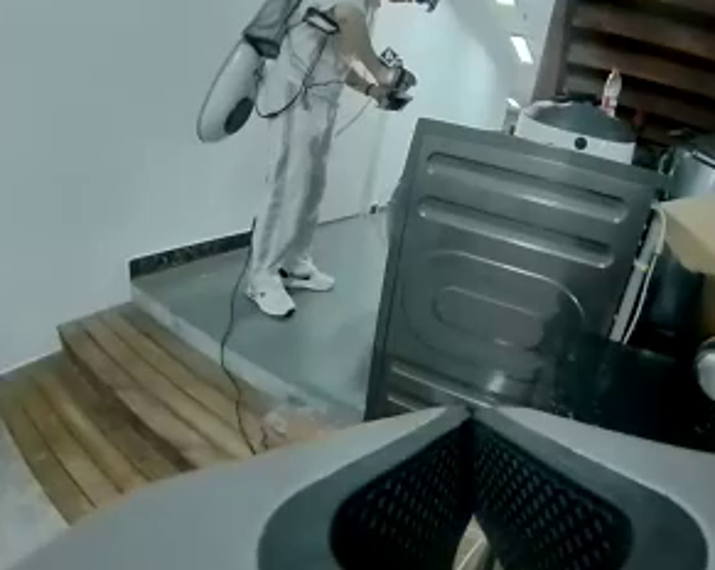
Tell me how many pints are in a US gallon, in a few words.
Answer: Eight pints
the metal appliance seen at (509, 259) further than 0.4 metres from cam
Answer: Yes
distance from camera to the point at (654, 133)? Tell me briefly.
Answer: The depth is 1.75 metres.
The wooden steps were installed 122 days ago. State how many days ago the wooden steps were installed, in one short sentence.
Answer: The wooden steps were installed 122 days ago.
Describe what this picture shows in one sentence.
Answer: A person in light trousers and white shoes stands on a raised grey floor beside wooden steps, holding a device, with a large grey metal panel and other items to the right and gripper jaws at the bottom.
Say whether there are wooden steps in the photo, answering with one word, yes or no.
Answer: Yes
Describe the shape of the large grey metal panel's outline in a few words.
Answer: Roughly rectangular
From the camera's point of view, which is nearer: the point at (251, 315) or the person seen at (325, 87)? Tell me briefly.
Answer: The person seen at (325, 87), I think.
